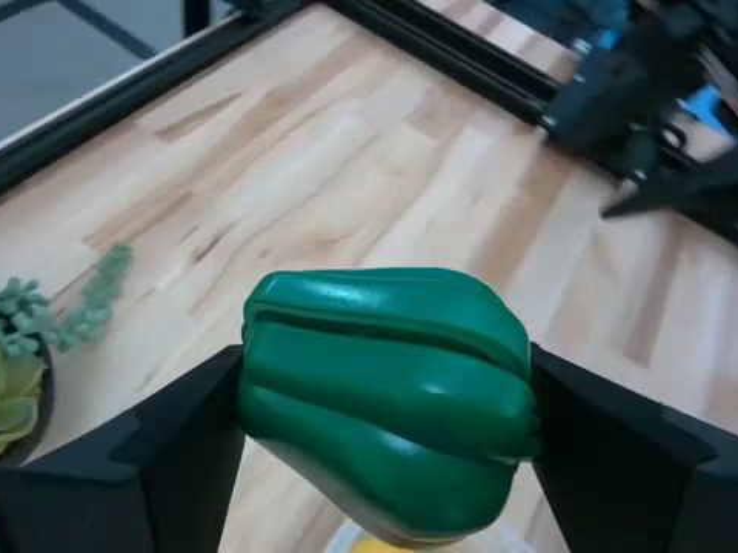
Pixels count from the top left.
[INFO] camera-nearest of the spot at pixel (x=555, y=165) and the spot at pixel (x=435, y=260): the spot at pixel (x=435, y=260)
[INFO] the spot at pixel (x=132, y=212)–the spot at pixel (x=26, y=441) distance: 0.195 m
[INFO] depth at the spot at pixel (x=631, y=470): 0.070 m
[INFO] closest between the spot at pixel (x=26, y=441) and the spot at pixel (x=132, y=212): the spot at pixel (x=26, y=441)
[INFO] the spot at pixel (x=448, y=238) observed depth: 0.450 m
